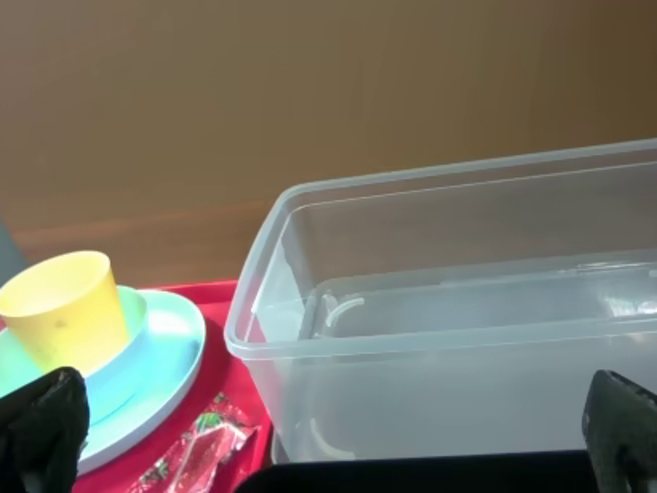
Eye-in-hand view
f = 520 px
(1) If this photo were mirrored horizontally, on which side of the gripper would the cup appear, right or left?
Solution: Right
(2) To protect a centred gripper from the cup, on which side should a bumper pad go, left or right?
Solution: Left
